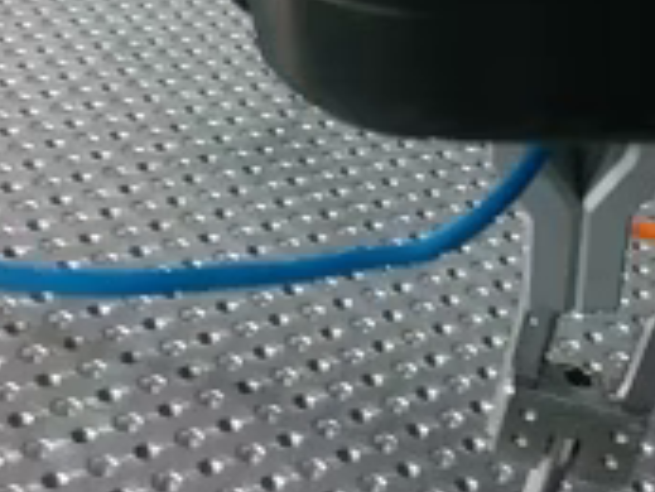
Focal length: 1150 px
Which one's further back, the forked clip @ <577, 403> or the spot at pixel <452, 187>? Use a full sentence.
Measured from the camera, the farther of the forked clip @ <577, 403> and the spot at pixel <452, 187> is the spot at pixel <452, 187>.

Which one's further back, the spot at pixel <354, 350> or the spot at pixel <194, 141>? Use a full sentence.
Measured from the camera, the farther of the spot at pixel <354, 350> and the spot at pixel <194, 141> is the spot at pixel <194, 141>.

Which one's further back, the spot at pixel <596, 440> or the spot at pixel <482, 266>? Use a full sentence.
Measured from the camera, the farther of the spot at pixel <596, 440> and the spot at pixel <482, 266> is the spot at pixel <482, 266>.

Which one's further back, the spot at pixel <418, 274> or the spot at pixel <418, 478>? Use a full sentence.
Measured from the camera, the farther of the spot at pixel <418, 274> and the spot at pixel <418, 478> is the spot at pixel <418, 274>.

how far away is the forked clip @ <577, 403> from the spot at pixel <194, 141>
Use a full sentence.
The spot at pixel <194, 141> and the forked clip @ <577, 403> are 13.2 inches apart.

